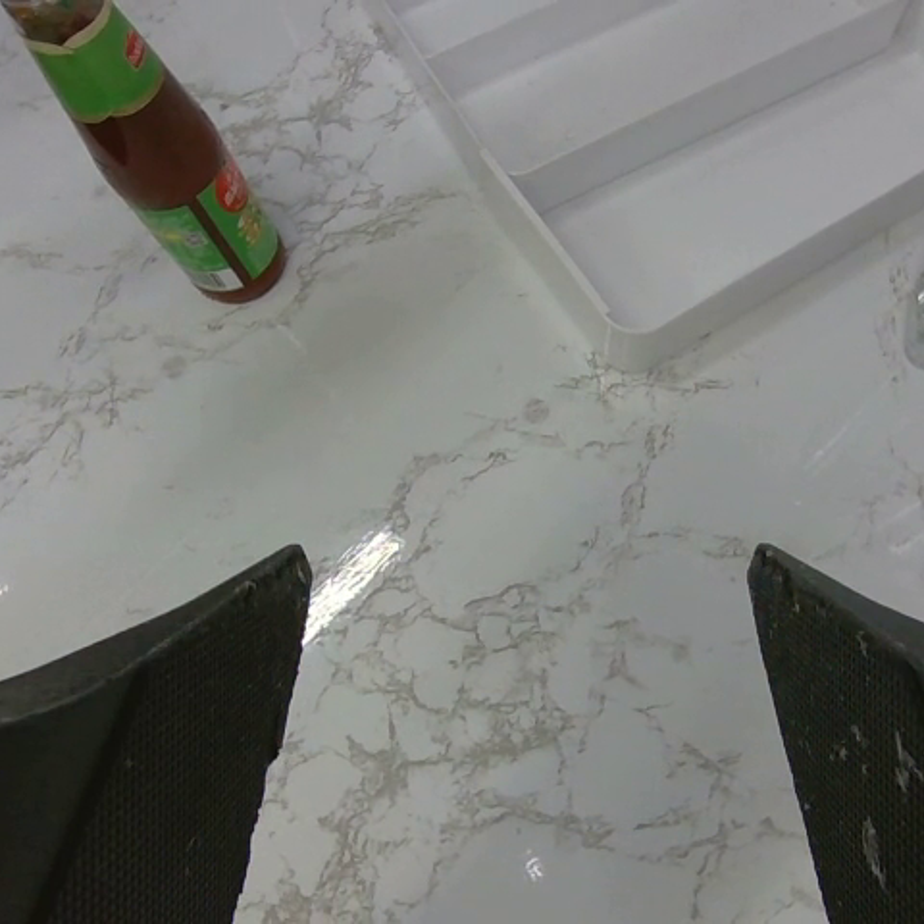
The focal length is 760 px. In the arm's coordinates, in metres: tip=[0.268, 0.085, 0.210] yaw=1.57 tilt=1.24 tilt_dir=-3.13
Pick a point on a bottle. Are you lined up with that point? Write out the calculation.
Bottle: at (160, 153)
Going straight down, the gripper lands at: (548, 674)
Error right in the image ≈ -0.156 m
Error up in the image ≈ 0.200 m
Image right, in the arm's axes = (cos(yaw), sin(yaw)) = (cos(1.57), sin(1.57)) = (0.001, 1.000)
Image up, in the arm's axes = (-sin(yaw), cos(yaw)) = (-1.000, 0.001)
Move = error right × image right + error up × image up = -0.156 × (0.001, 1.000) + 0.200 × (-1.000, 0.001) = (-0.200, -0.156) m
New position = tip + move = (0.268, 0.085) + (-0.200, -0.156) = (0.068, -0.071) m
Distance to move = √((-0.200)² + (-0.156)²) = 0.254 m
Lined up (within 0.02 m)? 0.254 ≥ 0.02, so no
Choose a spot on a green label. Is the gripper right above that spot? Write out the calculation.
Green label: at (104, 72)
Going straight down, the gripper lands at: (548, 674)
Error right in the image ≈ -0.158 m
Error up in the image ≈ 0.201 m
Image right, in the arm's axes = (cos(yaw), sin(yaw)) = (cos(1.57), sin(1.57)) = (0.001, 1.000)
Image up, in the arm's axes = (-sin(yaw), cos(yaw)) = (-1.000, 0.001)
Move = error right × image right + error up × image up = -0.158 × (0.001, 1.000) + 0.201 × (-1.000, 0.001) = (-0.201, -0.158) m
New position = tip + move = (0.268, 0.085) + (-0.201, -0.158) = (0.067, -0.073) m
Distance to move = √((-0.201)² + (-0.158)²) = 0.256 m
Lined up (within 0.02 m)? 0.256 ≥ 0.02, so no
